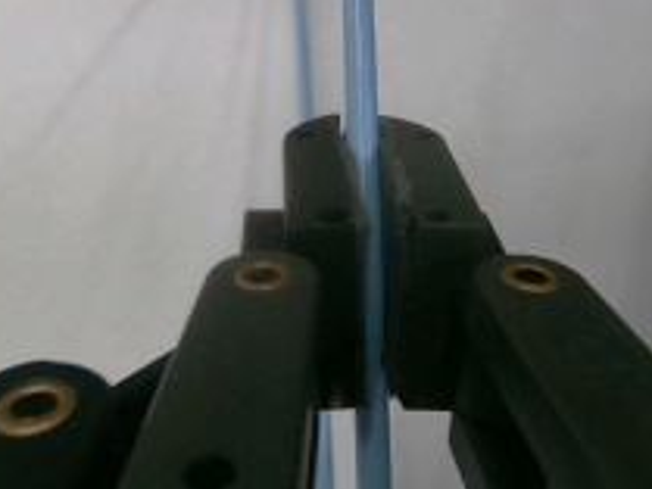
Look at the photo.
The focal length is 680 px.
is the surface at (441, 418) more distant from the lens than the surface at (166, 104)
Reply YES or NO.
NO
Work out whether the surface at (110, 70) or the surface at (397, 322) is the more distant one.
the surface at (110, 70)
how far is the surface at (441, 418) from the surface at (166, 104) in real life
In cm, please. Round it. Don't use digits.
fourteen centimetres
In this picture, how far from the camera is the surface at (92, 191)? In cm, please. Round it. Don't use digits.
twenty-two centimetres
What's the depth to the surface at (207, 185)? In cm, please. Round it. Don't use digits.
twenty-three centimetres
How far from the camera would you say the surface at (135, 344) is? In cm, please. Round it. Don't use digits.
twenty centimetres
